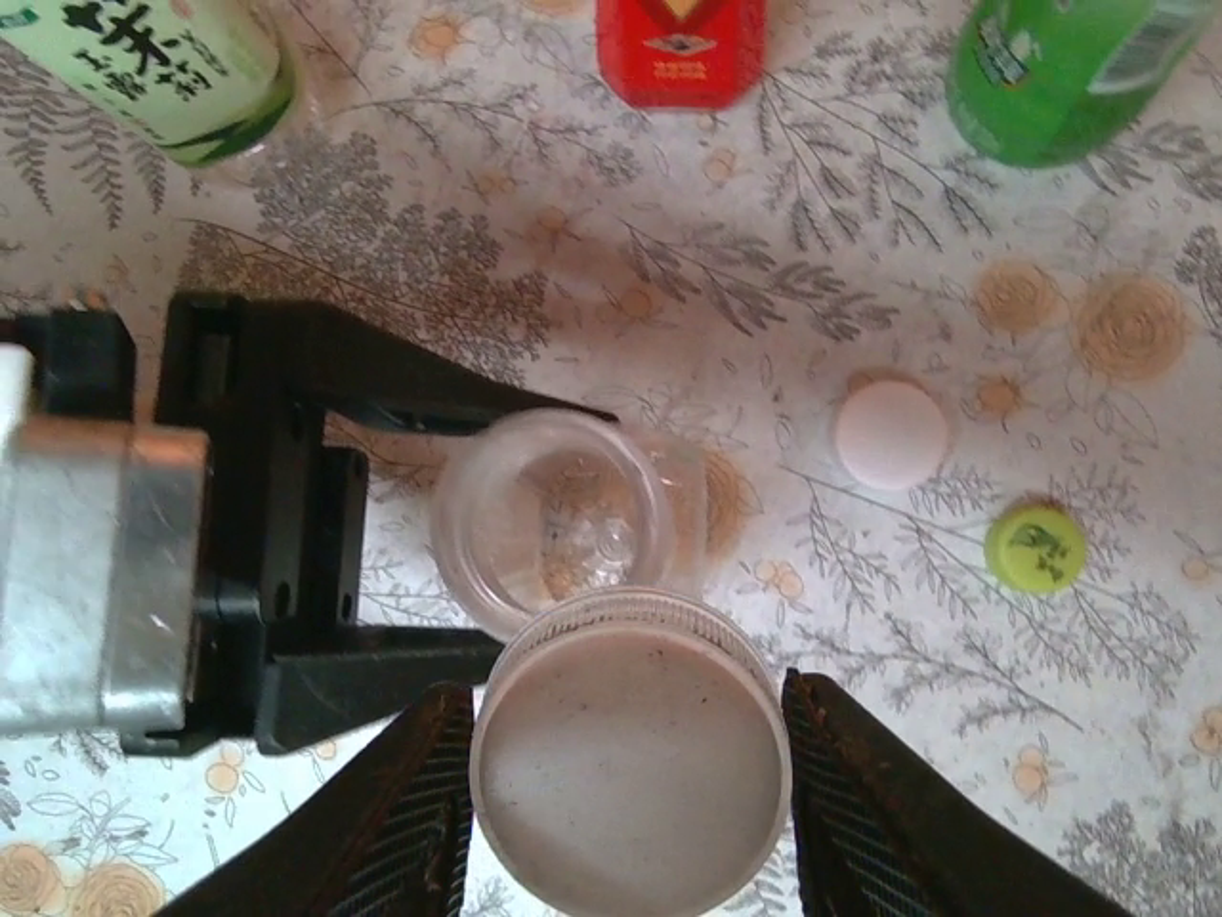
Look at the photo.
Suppose the yellow-green cap at x=1033, y=545 is moved to where the red bottle at x=669, y=52 now sits. Which way does it go in the image, right or left?

Left.

A vertical partition drawn in the image halfway between the red bottle at x=669, y=52 and the yellow-green cap at x=1033, y=545 splits the picture in two. Which part holds the yellow-green cap at x=1033, y=545: right or left?

Right.

